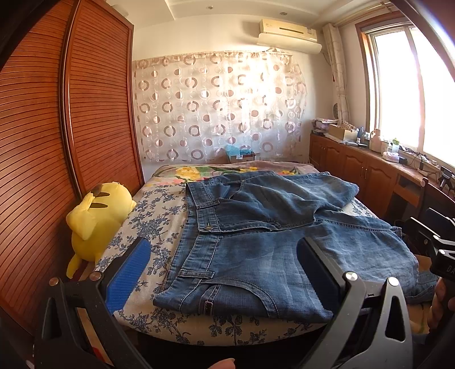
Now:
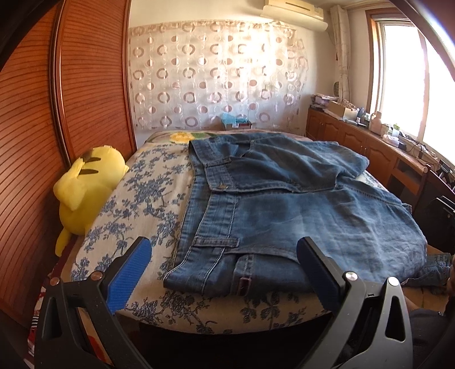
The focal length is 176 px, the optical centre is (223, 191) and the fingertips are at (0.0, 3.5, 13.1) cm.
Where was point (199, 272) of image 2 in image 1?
[178, 296]
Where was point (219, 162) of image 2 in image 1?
[209, 204]
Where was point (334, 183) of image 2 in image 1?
[312, 218]
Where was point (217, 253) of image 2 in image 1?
[195, 282]
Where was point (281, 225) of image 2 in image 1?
[252, 261]
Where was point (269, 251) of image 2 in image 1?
[232, 283]
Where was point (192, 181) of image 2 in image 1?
[184, 222]
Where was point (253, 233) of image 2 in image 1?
[227, 267]
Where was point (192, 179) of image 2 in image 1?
[185, 220]
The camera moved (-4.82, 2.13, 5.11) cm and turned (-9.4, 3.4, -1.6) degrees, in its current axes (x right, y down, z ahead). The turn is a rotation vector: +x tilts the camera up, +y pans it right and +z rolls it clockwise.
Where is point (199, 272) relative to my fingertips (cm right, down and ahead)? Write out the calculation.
Same point in image 1: (178, 296)
Lens distortion: too large to triangulate
Depth by eye: about 15.5 cm
Right of the camera: about -2.2 cm
Down from the camera: about 7.8 cm
From the fingertips = (right, down, depth) - fingertips = (-2.2, 7.8, 15.5) - (0.0, 3.5, 13.1) = (-2.2, 4.3, 2.4) cm
Between the fingers? no
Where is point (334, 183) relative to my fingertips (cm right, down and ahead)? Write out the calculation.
Same point in image 1: (312, 218)
Lens distortion: too large to triangulate
Depth by eye: about 27.8 cm
Right of the camera: about 20.5 cm
Down from the camera: about -1.5 cm
From the fingertips = (right, down, depth) - fingertips = (20.5, -1.5, 27.8) - (0.0, 3.5, 13.1) = (20.5, -5.0, 14.7) cm
Between the fingers? no
